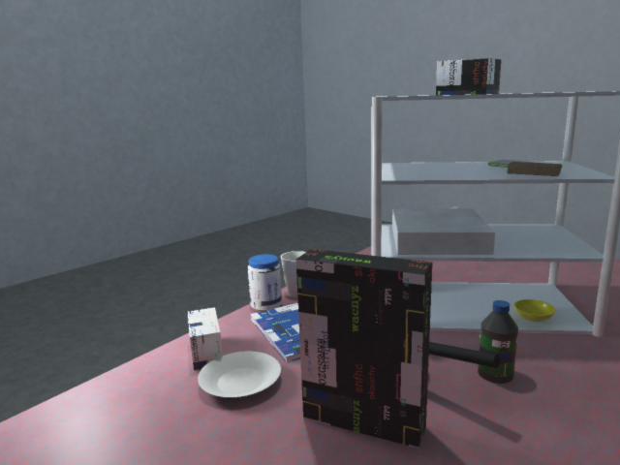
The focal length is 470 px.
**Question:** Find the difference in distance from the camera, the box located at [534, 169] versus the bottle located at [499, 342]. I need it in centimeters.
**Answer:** 15.3cm farther.

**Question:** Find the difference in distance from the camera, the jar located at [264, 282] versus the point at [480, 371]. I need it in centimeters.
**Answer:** 30.0cm farther.

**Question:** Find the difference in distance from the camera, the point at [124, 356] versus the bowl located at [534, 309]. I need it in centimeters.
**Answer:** 146.0cm farther.

